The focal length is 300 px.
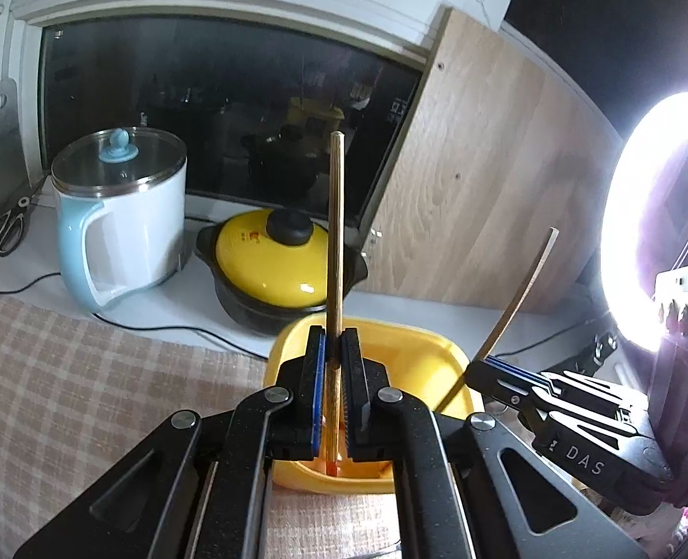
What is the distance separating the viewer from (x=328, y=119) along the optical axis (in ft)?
1.26

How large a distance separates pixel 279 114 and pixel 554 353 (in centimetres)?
67.5

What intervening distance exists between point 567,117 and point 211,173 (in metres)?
0.57

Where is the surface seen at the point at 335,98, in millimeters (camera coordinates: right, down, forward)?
(-9, -250, 363)

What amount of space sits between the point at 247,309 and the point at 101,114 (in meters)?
0.40

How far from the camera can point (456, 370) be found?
0.694 feet

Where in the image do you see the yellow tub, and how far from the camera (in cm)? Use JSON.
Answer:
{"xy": [432, 342], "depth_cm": 21.9}

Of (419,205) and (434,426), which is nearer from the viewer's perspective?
(434,426)

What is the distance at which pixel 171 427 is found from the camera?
6.2 centimetres

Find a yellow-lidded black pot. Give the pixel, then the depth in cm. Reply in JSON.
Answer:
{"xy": [276, 269], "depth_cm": 28.2}

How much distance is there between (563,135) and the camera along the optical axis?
33.1 centimetres

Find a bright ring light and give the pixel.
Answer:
(646, 225)

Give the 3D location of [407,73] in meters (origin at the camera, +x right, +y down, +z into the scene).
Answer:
(0.093, -0.284, 0.342)

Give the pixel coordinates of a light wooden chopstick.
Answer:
(336, 225)

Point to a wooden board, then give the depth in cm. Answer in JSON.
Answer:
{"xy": [490, 186], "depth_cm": 37.1}

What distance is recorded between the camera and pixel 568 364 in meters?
0.26

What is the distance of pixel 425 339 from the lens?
219 mm

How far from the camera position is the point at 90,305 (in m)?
0.22

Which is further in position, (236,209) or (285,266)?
(236,209)

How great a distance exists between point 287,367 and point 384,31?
1.162ft

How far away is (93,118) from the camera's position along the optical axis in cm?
29.7

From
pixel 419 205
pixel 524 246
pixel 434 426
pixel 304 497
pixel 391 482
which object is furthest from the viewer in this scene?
pixel 524 246
